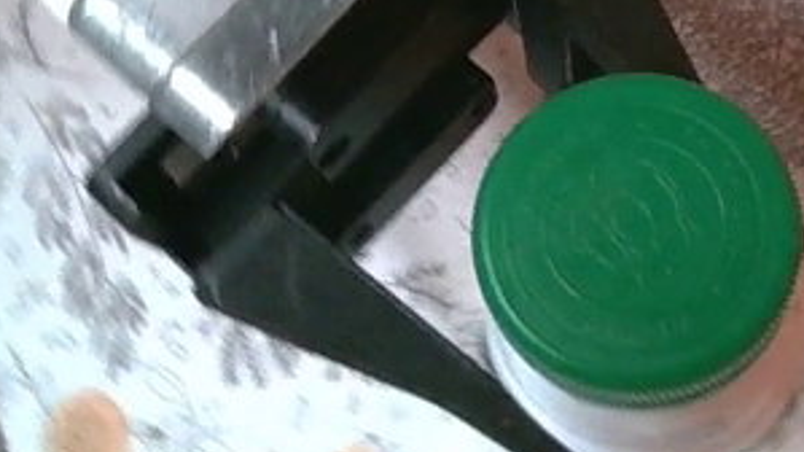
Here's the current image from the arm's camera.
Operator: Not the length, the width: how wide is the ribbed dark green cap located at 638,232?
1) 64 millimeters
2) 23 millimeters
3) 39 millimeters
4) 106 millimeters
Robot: 3
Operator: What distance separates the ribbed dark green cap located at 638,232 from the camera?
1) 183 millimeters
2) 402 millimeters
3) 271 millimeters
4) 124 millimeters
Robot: 4
